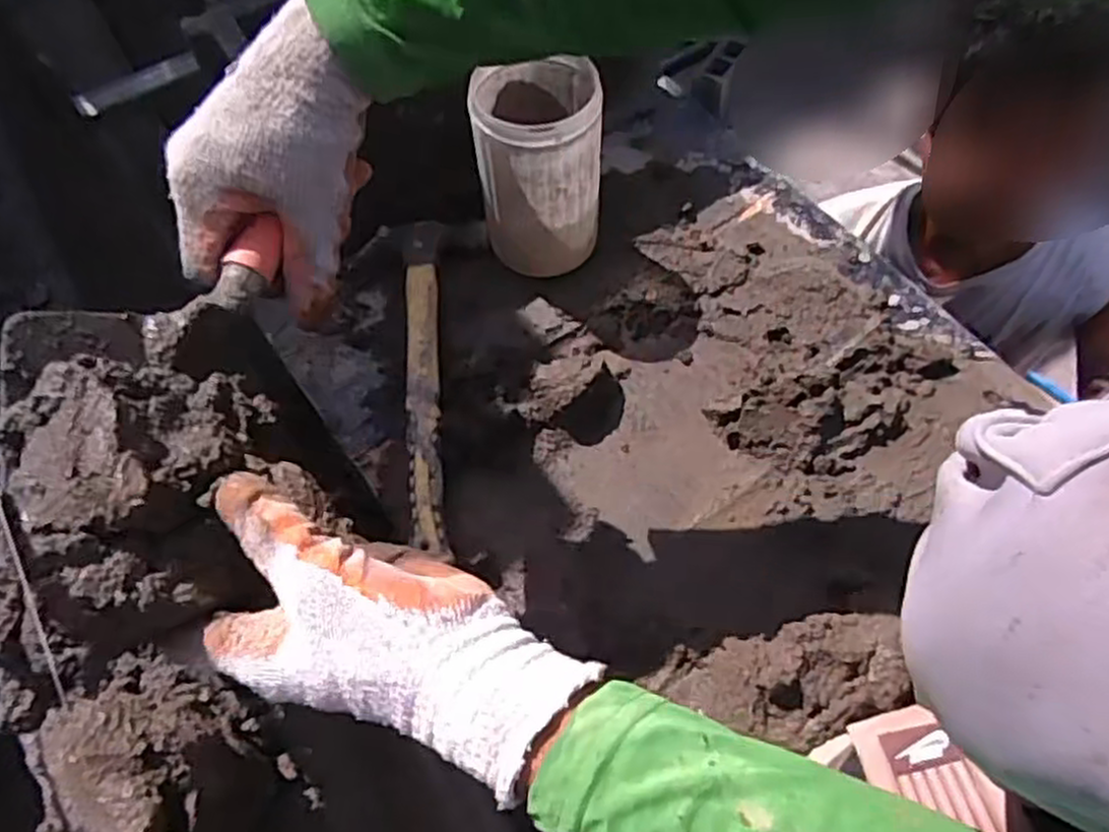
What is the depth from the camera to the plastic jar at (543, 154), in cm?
67.8
